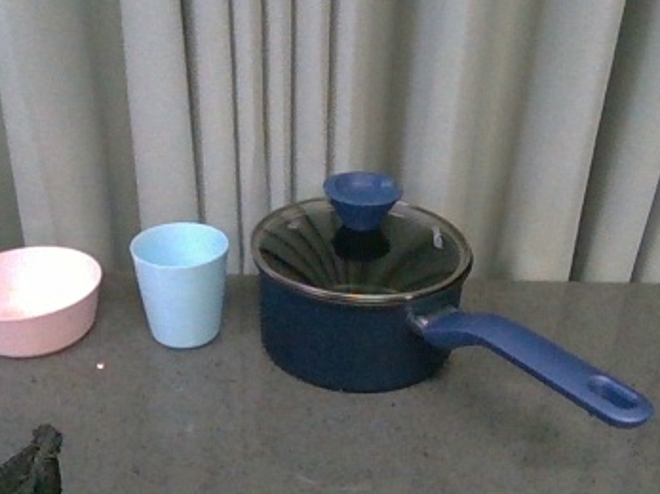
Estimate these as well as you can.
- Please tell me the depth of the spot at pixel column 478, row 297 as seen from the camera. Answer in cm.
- approx. 70.7cm
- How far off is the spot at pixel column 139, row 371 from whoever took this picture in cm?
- approx. 57.9cm
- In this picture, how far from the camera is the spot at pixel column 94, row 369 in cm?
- approx. 57.9cm
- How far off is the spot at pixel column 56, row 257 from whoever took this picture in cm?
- approx. 66.4cm
